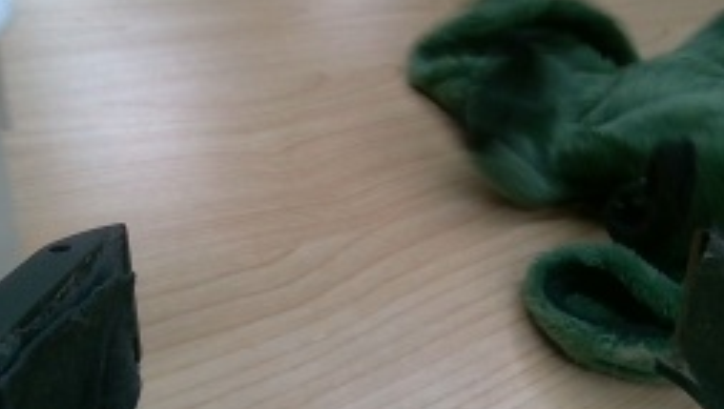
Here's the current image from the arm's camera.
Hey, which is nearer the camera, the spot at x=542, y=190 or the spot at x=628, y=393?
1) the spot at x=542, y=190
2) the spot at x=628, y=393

2) the spot at x=628, y=393

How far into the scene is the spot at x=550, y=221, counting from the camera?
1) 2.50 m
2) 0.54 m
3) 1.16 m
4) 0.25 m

4) 0.25 m

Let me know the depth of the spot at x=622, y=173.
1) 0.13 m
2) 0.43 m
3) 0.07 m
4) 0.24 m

4) 0.24 m

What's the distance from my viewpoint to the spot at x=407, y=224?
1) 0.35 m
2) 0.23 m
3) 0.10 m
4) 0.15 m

2) 0.23 m

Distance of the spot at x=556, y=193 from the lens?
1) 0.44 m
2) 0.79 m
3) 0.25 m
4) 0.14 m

3) 0.25 m

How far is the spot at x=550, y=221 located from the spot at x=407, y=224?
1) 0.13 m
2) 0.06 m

2) 0.06 m

